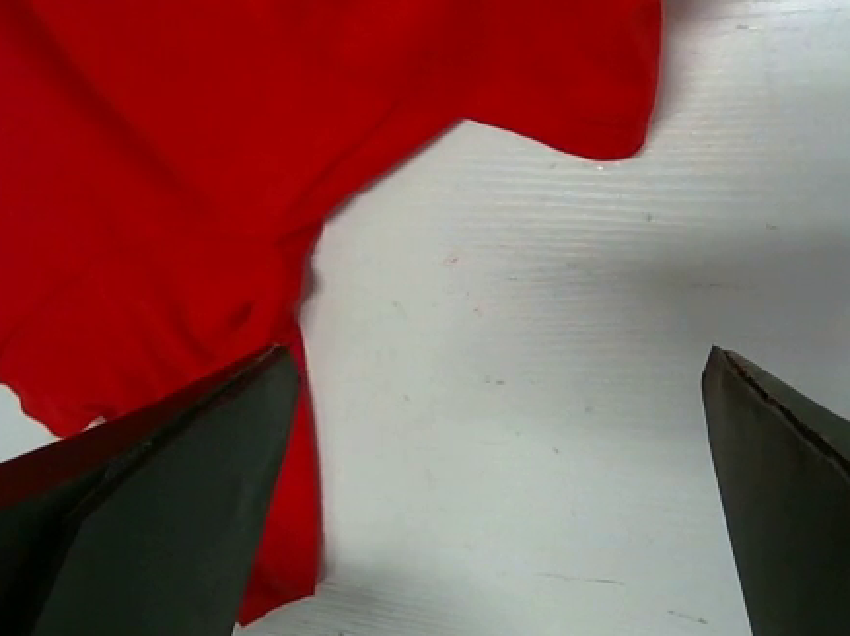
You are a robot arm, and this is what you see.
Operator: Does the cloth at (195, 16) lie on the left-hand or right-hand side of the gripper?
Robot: Left.
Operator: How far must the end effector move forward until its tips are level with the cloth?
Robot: 17.6 cm.
